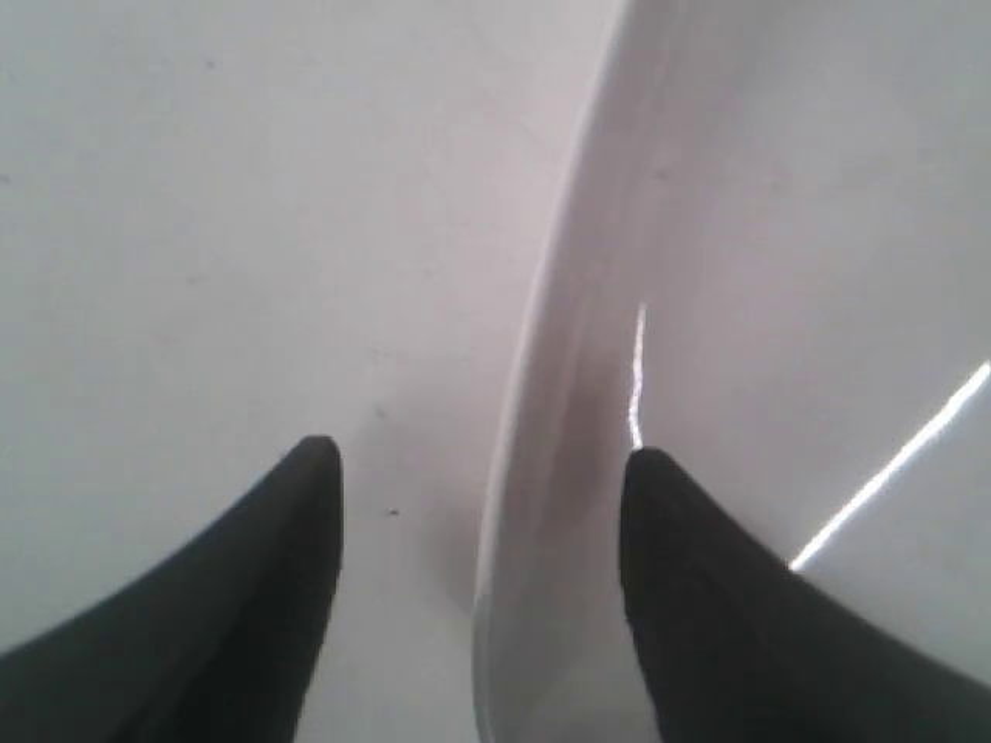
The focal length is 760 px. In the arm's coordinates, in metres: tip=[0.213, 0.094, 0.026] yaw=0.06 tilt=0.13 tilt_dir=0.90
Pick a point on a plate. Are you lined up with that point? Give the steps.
Plate: pixel (774, 232)
Spot straight below the gripper: (475, 465)
Error right in the picture ≈ 0.056 m
Error up in the picture ≈ 0.046 m
Picture right, in the arm's axes = (cos(yaw), sin(yaw)) = (cos(0.06), sin(0.06)) = (0.998, 0.060)
Picture up, in the arm's axes = (-sin(yaw), cos(yaw)) = (-0.060, 0.998)
Move = error right × picture right + error up × picture up = 0.056 × (0.998, 0.060) + 0.046 × (-0.060, 0.998) = (0.053, 0.049) m
Goal = tip + move = (0.213, 0.094) + (0.053, 0.049) = (0.266, 0.143) m
Length of the move = √(0.053² + 0.049²) = 0.072 m
Lined up (within 0.02 m)? 0.072 ≥ 0.02, so no
